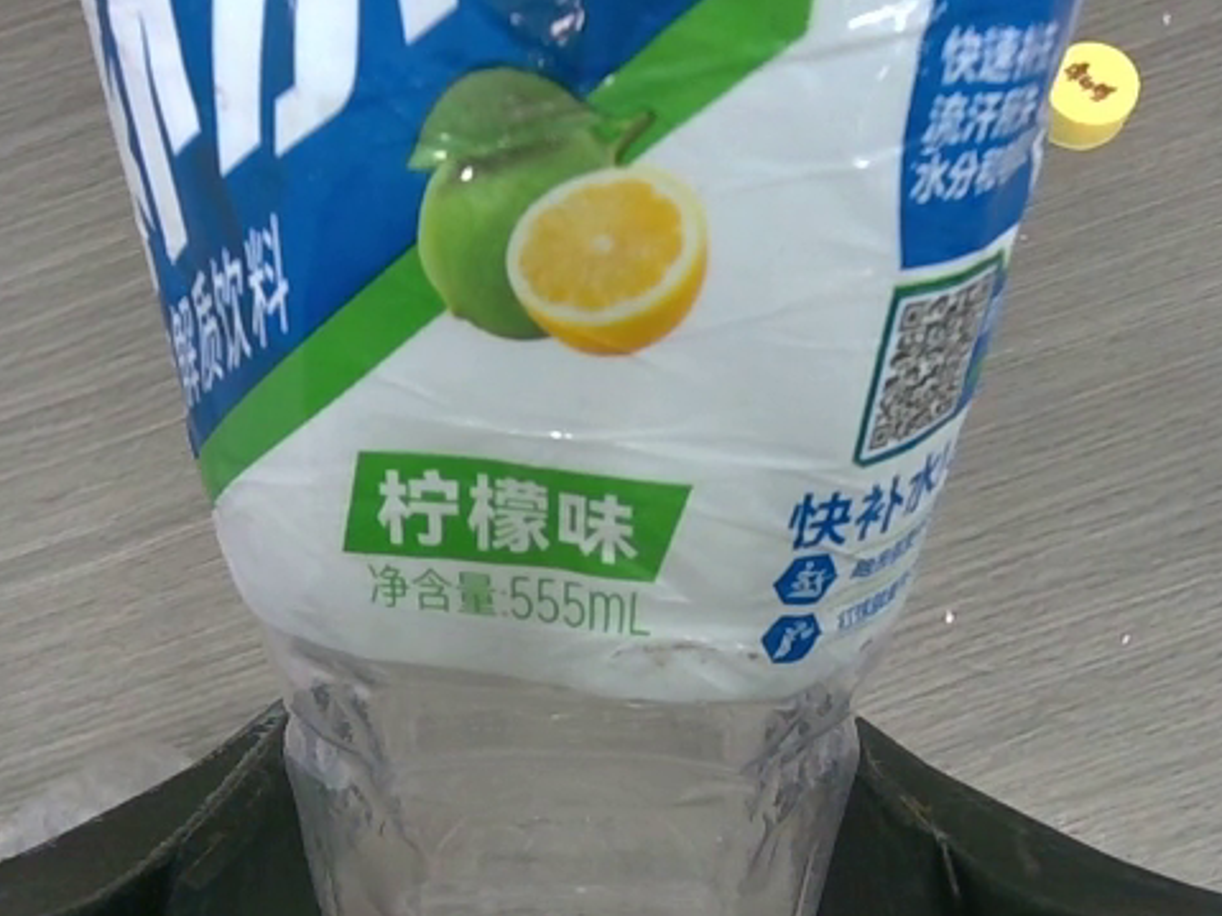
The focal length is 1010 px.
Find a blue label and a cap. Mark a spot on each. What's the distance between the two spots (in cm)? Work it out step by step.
Blue label: at (993, 42), depth ≈ 5.8 cm
Cap: at (1095, 82), depth ≈ 30.8 cm
Difference across the image ≈ 18.4 cm
Depth difference = 30.8 - 5.8 = 25.0 cm
Distance = sqrt(difference across the image^2 + depth difference^2) = sqrt(18.4^2 + 25.0^2) = 31.0 cm
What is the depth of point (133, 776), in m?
0.292
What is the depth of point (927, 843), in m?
0.089
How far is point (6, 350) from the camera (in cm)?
32.2
